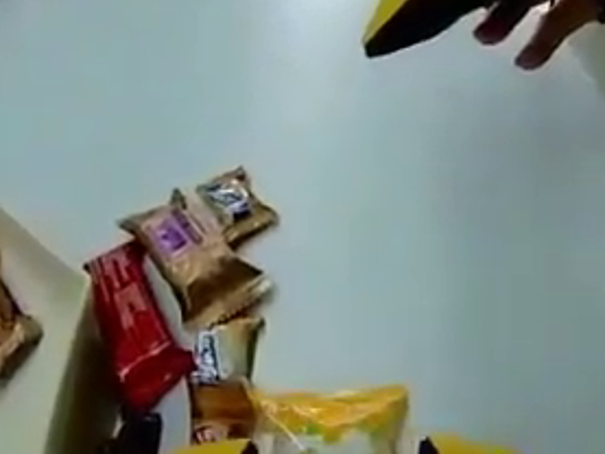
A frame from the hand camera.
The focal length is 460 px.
What's the distance from my viewpoint to the spot at pixel column 501, row 184?
1: 20.9 cm
2: 41.1 cm
3: 10.6 cm
1
Given the spot at pixel column 381, row 367 and the spot at pixel column 252, row 151, return the one closer to the camera.
1: the spot at pixel column 252, row 151
2: the spot at pixel column 381, row 367
2
Please tell me the depth of the spot at pixel column 396, row 263 as seen from the camera.
1: 18.9 cm
2: 12.5 cm
3: 5.4 cm
4: 8.2 cm
1
Pick the farther one: the spot at pixel column 503, row 64 or the spot at pixel column 9, row 5.
1: the spot at pixel column 9, row 5
2: the spot at pixel column 503, row 64
1
How much distance lies between the spot at pixel column 9, row 5 and the spot at pixel column 501, row 184, point to point?
1: 100.6 cm
2: 220.7 cm
1
